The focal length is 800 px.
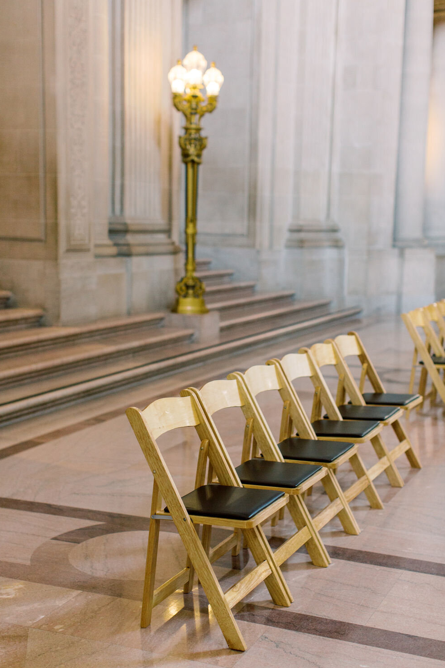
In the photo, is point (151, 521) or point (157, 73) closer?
point (151, 521)

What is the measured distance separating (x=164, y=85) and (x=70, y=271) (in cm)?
289

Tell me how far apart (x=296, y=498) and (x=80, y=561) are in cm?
97

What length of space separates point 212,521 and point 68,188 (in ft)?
19.0

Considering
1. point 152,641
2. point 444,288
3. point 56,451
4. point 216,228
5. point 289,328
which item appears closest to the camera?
point 152,641

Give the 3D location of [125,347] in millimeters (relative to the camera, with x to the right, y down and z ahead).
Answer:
(-944, 136, 7807)

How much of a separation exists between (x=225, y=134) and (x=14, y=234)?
5786mm

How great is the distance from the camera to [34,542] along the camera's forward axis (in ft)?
12.0

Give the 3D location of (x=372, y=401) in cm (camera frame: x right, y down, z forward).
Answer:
(94, 42, 499)

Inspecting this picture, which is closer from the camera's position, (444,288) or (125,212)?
(125,212)

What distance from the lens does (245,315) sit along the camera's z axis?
36.2 ft

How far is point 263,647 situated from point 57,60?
6.43m

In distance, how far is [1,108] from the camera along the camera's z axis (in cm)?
798

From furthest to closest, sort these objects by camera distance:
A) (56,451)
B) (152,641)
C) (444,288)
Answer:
(444,288) → (56,451) → (152,641)

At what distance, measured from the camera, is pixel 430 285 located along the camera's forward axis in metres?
14.8

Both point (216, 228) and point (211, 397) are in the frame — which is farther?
point (216, 228)

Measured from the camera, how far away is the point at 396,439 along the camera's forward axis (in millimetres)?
5673

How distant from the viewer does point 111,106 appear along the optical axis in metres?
9.02

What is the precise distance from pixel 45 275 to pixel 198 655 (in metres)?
5.69

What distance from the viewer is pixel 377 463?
4.54 meters

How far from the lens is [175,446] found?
5.36 meters

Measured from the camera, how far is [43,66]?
7766mm

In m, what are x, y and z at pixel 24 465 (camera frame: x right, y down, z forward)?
(-1.20, 0.80, 4.86)
